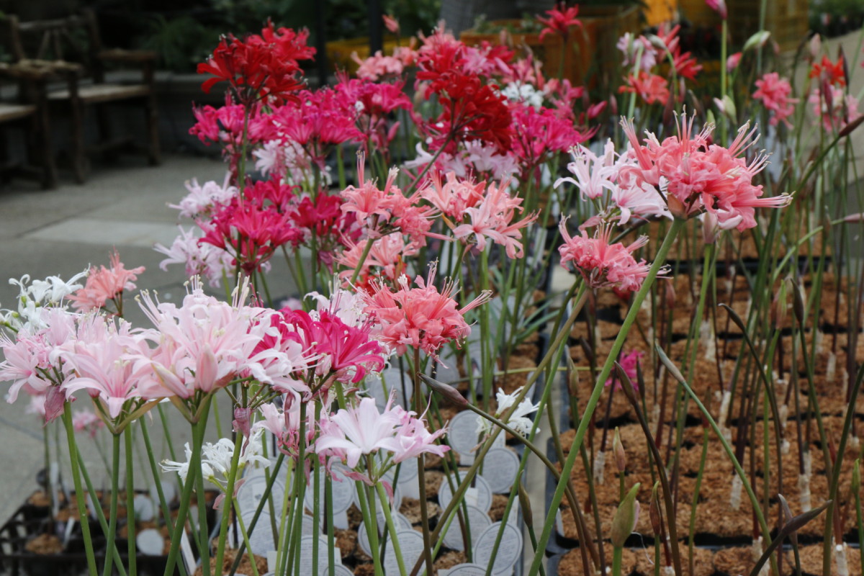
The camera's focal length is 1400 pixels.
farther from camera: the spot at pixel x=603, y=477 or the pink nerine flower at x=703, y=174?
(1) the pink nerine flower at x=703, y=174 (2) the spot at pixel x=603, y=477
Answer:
2
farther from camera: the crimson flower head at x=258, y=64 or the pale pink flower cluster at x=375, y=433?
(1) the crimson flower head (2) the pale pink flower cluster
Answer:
1
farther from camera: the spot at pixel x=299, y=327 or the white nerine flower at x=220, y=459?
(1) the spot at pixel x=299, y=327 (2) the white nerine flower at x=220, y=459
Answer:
2
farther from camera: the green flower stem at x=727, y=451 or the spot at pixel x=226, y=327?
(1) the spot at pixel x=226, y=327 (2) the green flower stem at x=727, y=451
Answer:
2
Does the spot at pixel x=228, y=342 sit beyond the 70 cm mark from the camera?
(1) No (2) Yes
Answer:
2
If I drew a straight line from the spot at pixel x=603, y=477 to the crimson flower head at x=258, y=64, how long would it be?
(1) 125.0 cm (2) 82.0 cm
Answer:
2
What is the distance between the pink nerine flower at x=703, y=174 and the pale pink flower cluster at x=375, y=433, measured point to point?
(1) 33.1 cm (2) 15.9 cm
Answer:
1
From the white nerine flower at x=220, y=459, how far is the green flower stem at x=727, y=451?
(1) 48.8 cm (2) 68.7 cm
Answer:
1
